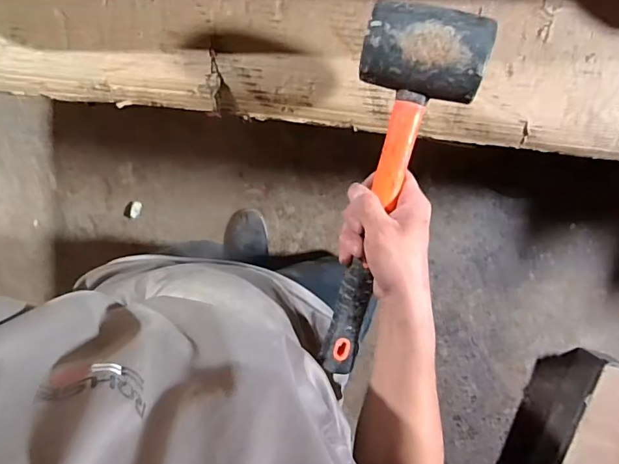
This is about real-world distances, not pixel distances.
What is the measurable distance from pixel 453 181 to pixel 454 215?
0.340 ft

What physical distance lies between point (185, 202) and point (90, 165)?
0.29 meters

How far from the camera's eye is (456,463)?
154.1cm

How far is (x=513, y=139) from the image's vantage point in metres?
0.57

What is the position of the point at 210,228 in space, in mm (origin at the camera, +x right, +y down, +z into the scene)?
(-309, -7, 1434)

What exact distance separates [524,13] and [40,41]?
53.9 centimetres

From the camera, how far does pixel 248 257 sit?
4.463 ft

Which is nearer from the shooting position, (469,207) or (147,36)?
(147,36)

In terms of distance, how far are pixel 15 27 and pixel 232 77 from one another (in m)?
0.25

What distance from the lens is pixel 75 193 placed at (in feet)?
4.53

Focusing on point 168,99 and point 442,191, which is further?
point 442,191

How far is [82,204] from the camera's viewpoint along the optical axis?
4.549 feet

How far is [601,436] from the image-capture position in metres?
1.36

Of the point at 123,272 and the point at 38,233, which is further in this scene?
the point at 38,233

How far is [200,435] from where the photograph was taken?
0.742ft

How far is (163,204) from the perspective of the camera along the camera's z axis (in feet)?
4.67

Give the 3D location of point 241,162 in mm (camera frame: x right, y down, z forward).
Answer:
(-205, -199, 1386)

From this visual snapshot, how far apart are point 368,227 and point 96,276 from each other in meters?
0.32

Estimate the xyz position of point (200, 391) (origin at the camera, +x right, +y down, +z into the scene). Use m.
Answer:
(-0.064, 0.093, 0.262)

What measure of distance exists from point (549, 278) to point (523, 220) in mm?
207

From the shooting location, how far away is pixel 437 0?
21.59 inches
